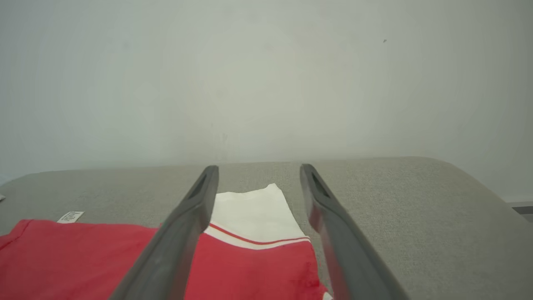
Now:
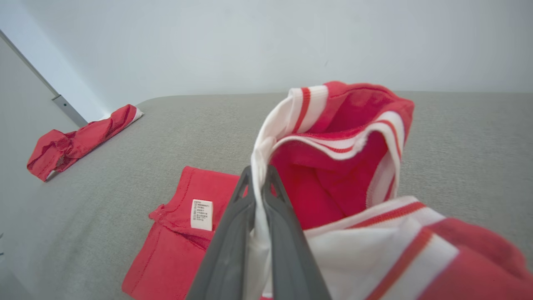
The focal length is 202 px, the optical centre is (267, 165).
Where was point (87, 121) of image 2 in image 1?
out of view
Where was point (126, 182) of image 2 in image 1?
out of view
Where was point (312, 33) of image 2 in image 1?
[206, 114]
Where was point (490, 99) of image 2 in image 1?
[343, 169]
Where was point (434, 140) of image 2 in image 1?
[298, 212]
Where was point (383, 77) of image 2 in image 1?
[273, 149]
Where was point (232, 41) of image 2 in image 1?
[129, 118]
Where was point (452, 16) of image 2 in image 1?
[311, 104]
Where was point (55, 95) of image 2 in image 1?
out of view
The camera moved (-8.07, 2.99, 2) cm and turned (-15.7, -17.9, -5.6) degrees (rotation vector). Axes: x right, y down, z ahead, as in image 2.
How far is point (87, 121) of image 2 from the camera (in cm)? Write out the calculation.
Same point in image 1: out of view, so can't triangulate
Depth ≈ 101.5 cm
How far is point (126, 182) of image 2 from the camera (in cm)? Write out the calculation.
Same point in image 1: out of view, so can't triangulate
Depth ≈ 33.3 cm
